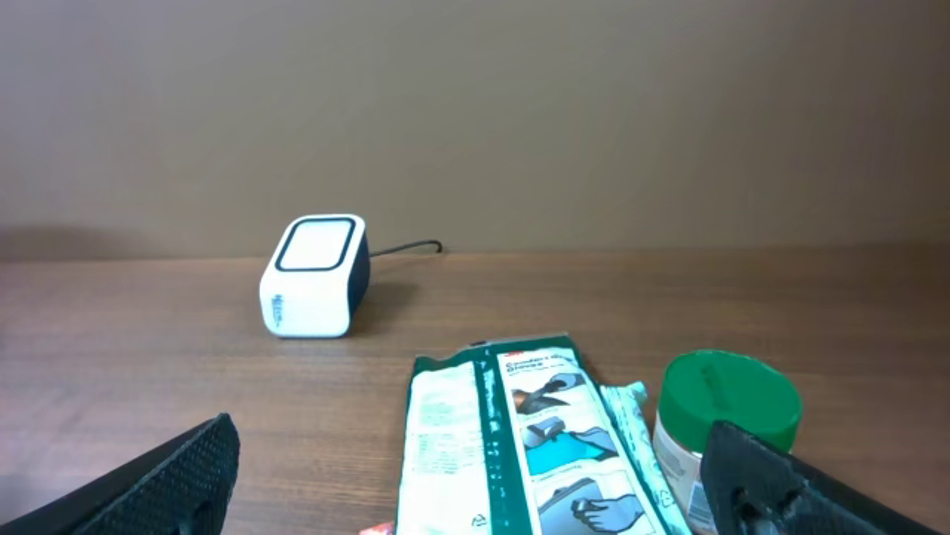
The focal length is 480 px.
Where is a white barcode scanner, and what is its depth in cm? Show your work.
Position in the image: (315, 281)
Opposite edges: (263, 275), (368, 275)
Span in pixels = 368 - 263 = 105 px
Real span ~ 10.3 cm
Distance = focal length * real span / span in pixels = 480 * 10.3 / 105 = 47.1 cm
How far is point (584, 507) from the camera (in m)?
0.23
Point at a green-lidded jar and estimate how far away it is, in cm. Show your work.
Position in the image: (720, 385)
Opposite edges: (666, 476), (767, 365)
Span in pixels = sqrt((767 - 666)**2 + (476 - 365)**2) = 150 px
Real span ~ 8.2 cm
Distance = focal length * real span / span in pixels = 480 * 8.2 / 150 = 26.2 cm
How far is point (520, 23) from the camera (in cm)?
51.3
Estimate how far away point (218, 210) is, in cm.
65.7
